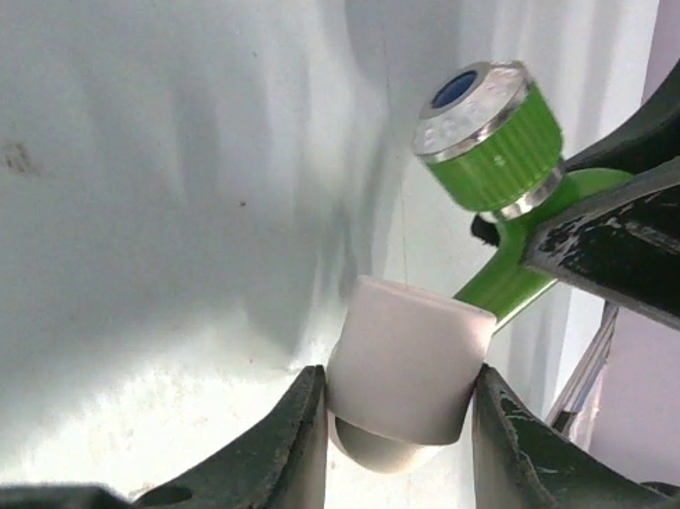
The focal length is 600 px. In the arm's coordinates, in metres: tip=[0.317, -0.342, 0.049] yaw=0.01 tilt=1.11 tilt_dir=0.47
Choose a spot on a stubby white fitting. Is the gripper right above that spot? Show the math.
Stubby white fitting: at (415, 338)
Going straight down, the gripper lands at: (281, 337)
Offset right in the picture ≈ -0.014 m (measured in the arm's xy plane; from this camera angle, the point appears right of the landing spot)
Offset up in the picture ≈ 0.021 m
Picture right, in the arm's axes = (cos(yaw), sin(yaw)) = (cos(0.01), sin(0.01)) = (1.000, 0.010)
Picture up, in the arm's axes = (-sin(yaw), cos(yaw)) = (-0.010, 1.000)
Move = offset right × picture right + offset up × picture up = -0.014 × (1.000, 0.010) + 0.021 × (-0.010, 1.000) = (-0.014, 0.021) m
Target = tip + move = (0.317, -0.342) + (-0.014, 0.021) = (0.303, -0.321) m
Distance to move = √((-0.014)² + 0.021²) = 0.025 m
Lined up (within 0.02 m)? 0.025 ≥ 0.02, so no
